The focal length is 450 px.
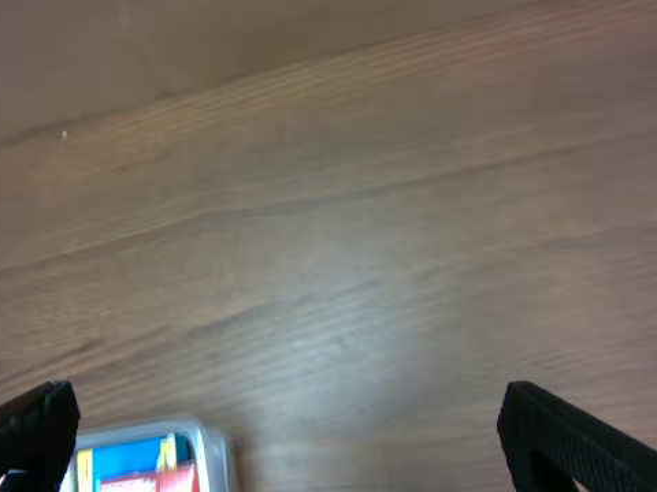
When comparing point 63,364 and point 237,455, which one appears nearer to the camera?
point 237,455

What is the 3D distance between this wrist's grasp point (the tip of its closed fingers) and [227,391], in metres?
0.309

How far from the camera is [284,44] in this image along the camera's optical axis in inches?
17.70

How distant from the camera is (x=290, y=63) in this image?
477mm

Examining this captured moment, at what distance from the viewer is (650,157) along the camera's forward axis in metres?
0.433

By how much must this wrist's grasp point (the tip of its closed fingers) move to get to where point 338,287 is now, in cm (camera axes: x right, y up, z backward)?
(1.9, -0.3, -31.1)

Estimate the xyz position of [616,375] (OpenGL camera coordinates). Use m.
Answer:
(0.226, -0.102, -0.373)

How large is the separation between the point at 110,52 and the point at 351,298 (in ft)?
1.060

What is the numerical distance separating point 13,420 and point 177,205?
1.279ft

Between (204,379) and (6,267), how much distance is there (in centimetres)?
24.8

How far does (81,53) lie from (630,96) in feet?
1.722

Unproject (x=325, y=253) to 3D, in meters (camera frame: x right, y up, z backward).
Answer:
(-0.004, -0.007, -0.417)

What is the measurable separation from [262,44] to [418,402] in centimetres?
36.7

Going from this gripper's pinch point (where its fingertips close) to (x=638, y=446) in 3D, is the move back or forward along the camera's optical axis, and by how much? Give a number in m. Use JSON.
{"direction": "back", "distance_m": 0.025}

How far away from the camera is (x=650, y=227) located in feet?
1.350

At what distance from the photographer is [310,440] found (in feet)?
1.194

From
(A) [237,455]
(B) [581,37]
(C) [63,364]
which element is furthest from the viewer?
(B) [581,37]

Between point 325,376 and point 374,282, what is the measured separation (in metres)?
0.094

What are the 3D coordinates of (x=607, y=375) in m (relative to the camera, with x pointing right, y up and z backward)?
(0.219, -0.102, -0.373)

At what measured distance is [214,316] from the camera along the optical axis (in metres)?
0.401

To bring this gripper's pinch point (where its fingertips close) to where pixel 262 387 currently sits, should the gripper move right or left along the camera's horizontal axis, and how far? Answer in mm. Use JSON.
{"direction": "left", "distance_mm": 47}

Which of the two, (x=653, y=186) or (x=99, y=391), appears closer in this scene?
(x=99, y=391)

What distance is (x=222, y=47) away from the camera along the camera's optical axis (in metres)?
0.432

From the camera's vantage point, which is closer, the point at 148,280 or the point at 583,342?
the point at 583,342

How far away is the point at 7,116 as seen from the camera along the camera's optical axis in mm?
438

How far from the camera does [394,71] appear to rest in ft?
1.574

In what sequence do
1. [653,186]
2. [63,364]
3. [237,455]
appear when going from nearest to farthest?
[237,455] → [63,364] → [653,186]
